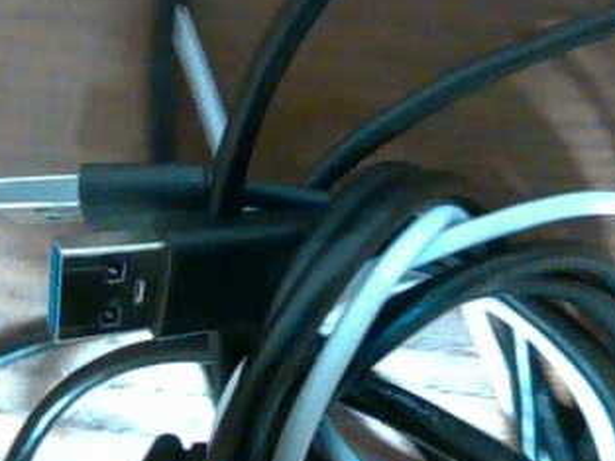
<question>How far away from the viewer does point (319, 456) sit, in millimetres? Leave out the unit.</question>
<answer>85</answer>
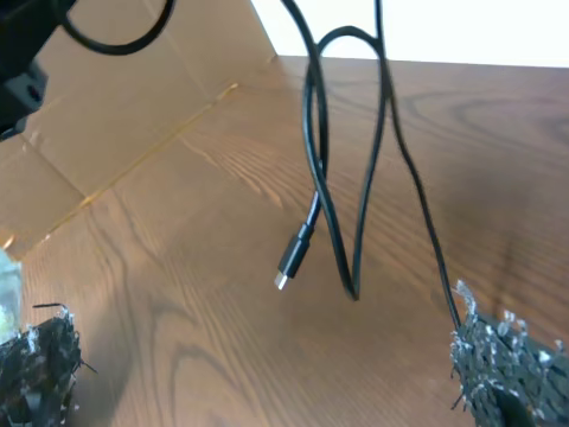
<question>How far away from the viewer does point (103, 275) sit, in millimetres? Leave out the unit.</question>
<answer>625</answer>
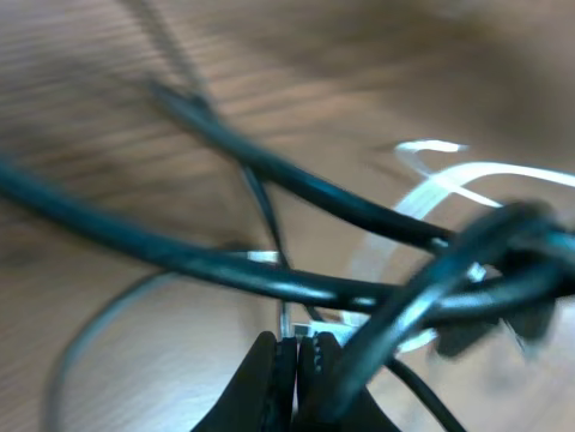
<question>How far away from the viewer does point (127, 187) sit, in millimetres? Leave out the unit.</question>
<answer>225</answer>
